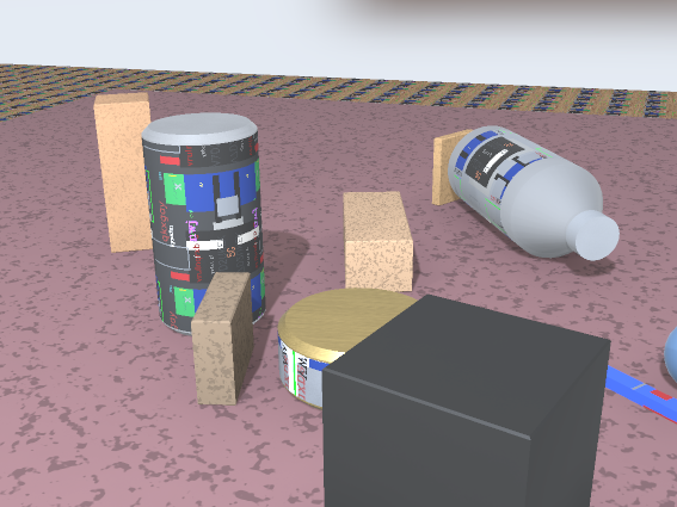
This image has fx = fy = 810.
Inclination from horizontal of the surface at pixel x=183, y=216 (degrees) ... 90
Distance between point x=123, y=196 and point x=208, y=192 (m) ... 0.176
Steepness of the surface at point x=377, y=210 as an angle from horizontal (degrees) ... 0
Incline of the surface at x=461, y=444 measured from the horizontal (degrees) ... 90
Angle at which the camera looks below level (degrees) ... 21
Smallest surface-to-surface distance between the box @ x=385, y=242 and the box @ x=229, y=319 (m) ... 0.093
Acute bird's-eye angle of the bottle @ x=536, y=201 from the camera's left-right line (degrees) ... 77
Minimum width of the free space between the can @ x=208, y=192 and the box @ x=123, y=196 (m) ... 0.098
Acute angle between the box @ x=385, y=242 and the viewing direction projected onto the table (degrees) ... 0
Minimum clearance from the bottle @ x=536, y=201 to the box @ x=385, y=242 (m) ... 0.058
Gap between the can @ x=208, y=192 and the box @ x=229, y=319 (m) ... 0.010
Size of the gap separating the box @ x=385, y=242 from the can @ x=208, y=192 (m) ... 0.057
